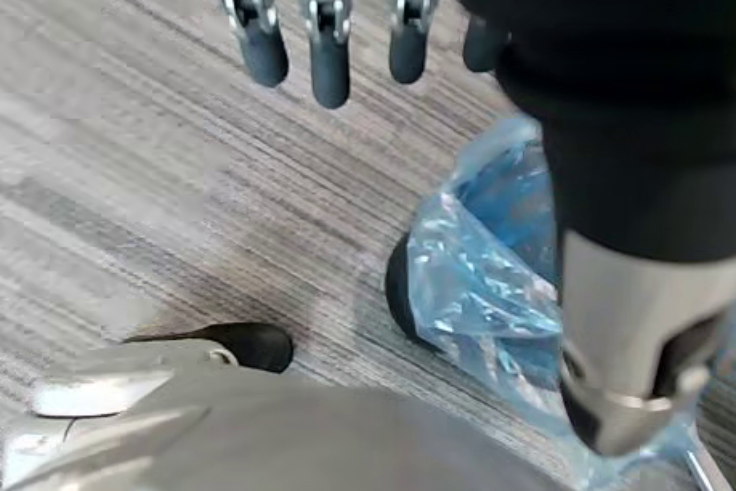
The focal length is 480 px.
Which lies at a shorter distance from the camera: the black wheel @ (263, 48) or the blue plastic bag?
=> The black wheel is nearer.
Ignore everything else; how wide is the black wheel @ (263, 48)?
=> Something like 13 millimetres.
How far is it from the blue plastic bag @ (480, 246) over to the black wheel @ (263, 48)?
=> That's roughly 215 millimetres.
